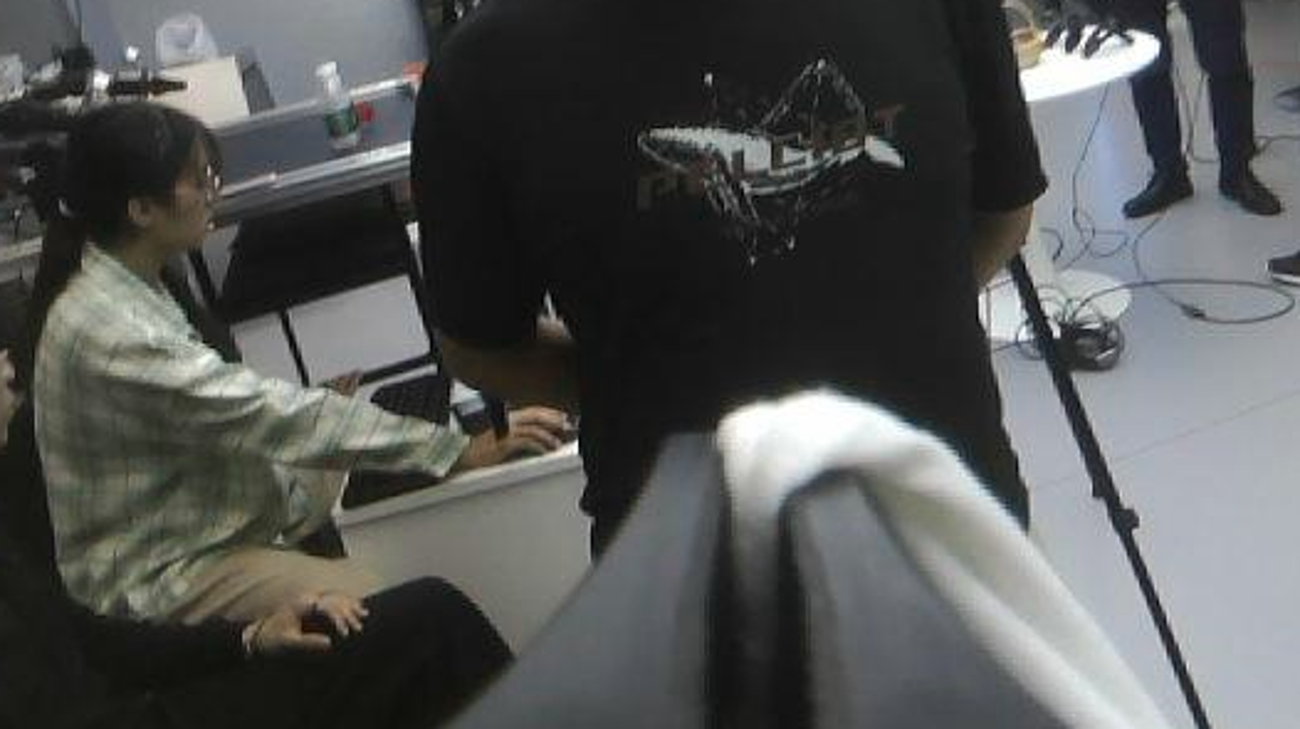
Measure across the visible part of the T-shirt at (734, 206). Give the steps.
True size ≈ 40.7 cm
Opposite edges: (421, 225), (1040, 188)
Apparent size = sqrt((1040 - 421)^2 + (225 - 188)^2) = 620 px
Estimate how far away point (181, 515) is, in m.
1.51
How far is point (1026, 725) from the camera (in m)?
0.07
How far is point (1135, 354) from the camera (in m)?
2.79
